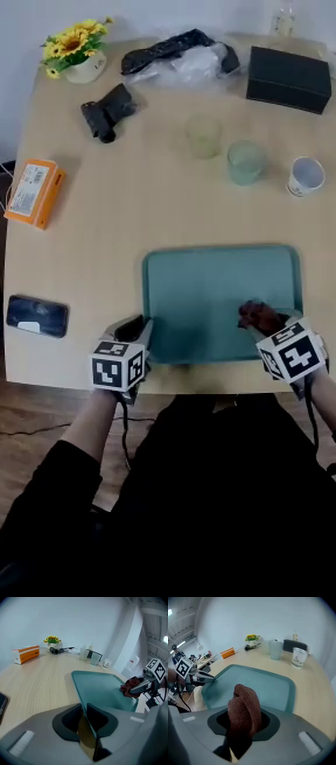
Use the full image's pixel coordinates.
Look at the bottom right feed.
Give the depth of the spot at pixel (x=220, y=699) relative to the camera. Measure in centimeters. About 14.9 centimetres
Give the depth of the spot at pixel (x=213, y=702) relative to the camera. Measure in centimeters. About 14.2 centimetres
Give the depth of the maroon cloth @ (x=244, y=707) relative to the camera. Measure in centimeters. About 7.3 centimetres
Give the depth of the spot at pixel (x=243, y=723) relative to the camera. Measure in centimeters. About 6.4 centimetres
